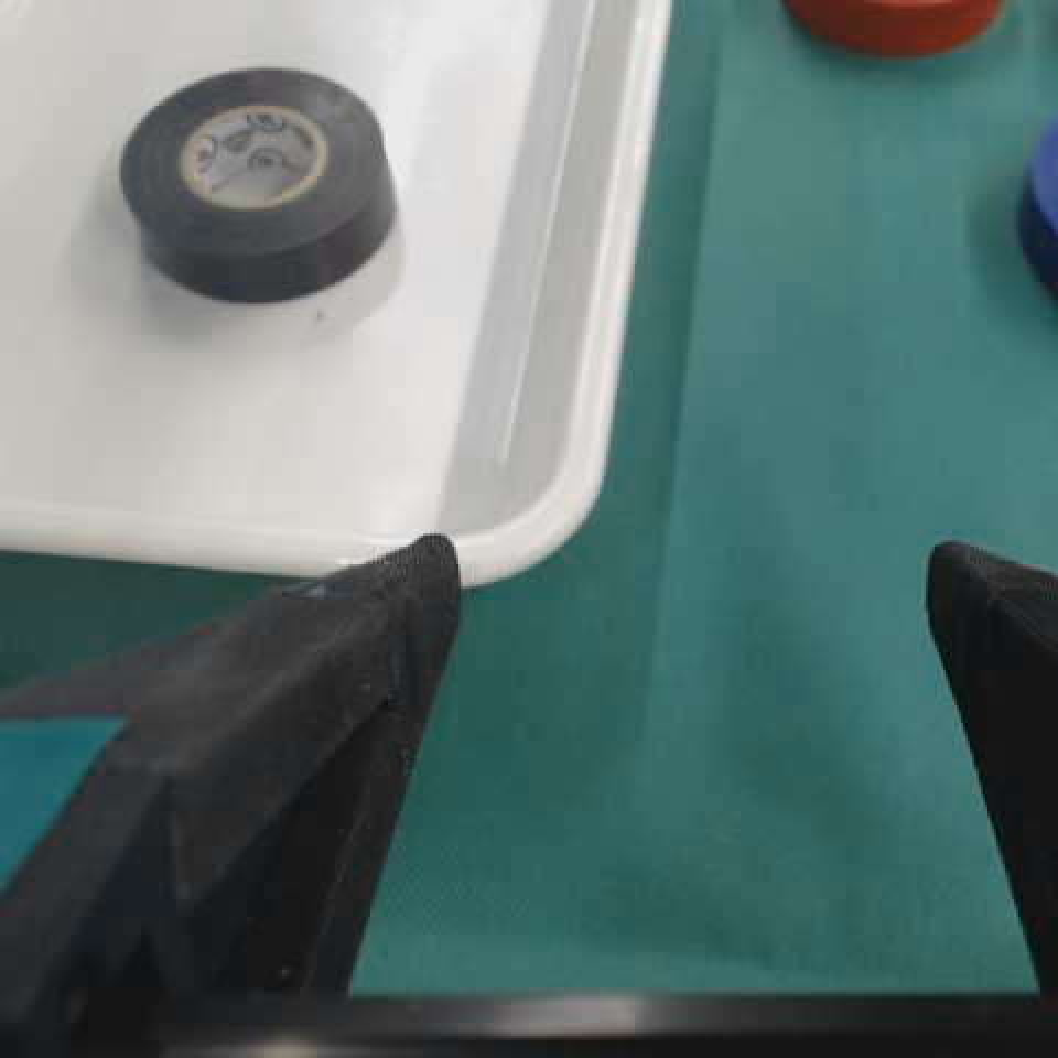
* **grip width for the black tape roll:** 6.3cm
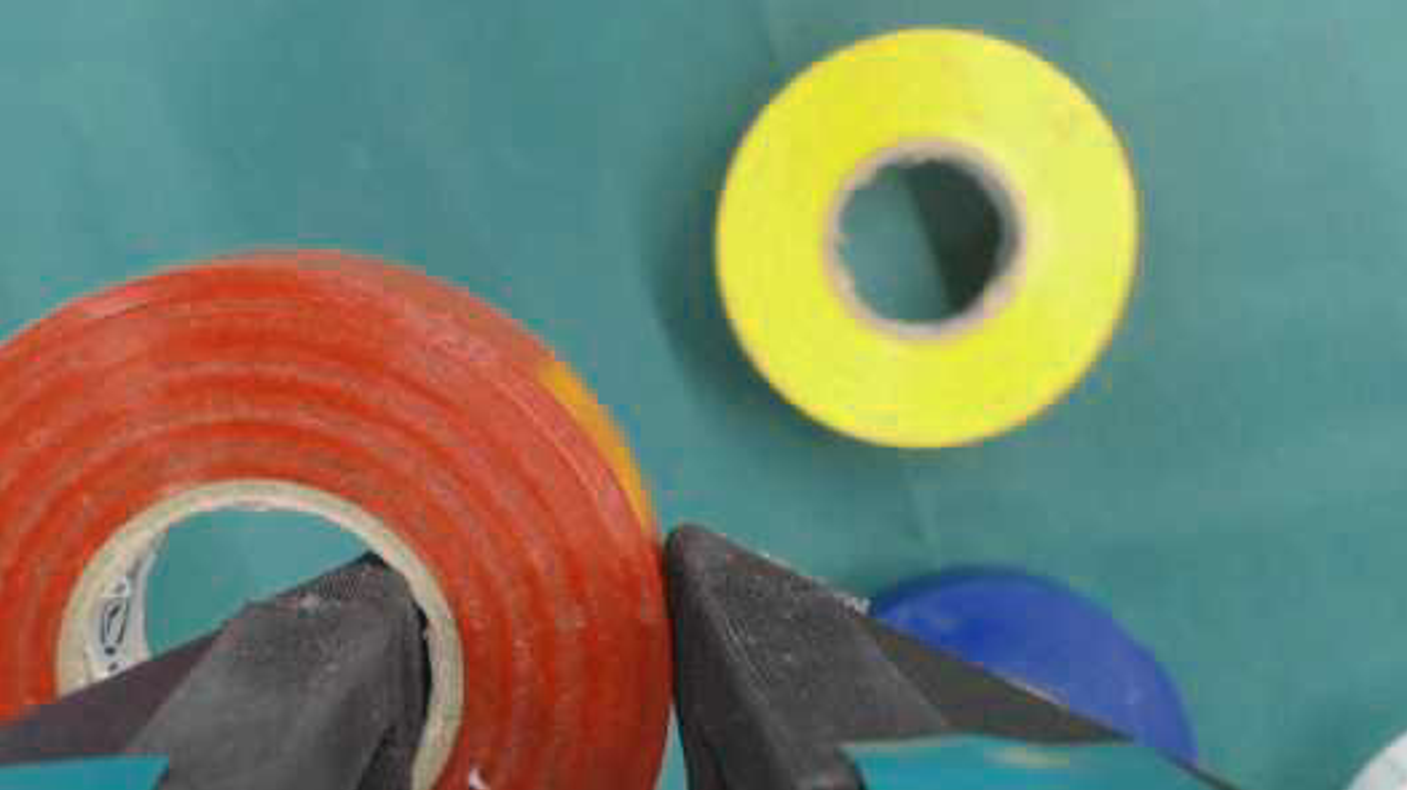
* **grip width for the yellow roll:** 7.5cm
